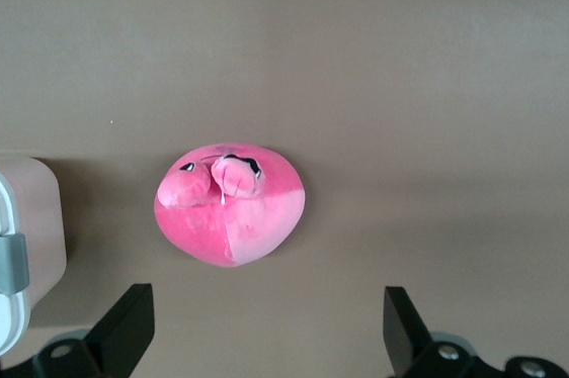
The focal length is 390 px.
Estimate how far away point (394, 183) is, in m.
0.582
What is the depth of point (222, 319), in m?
0.602
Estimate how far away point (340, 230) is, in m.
0.589
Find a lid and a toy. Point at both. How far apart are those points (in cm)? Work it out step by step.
Lid: at (0, 269), depth ~ 41.6 cm
Toy: at (230, 200), depth ~ 42.9 cm
Offset across the image ~ 25.6 cm
Depth offset = 42.9 - 41.6 = 1.3 cm
Distance = sqrt(offset across the image**2 + depth offset**2) = sqrt(25.6**2 + 1.3**2) = 25.6 cm
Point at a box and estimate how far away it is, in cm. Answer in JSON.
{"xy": [18, 241], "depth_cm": 42.4}
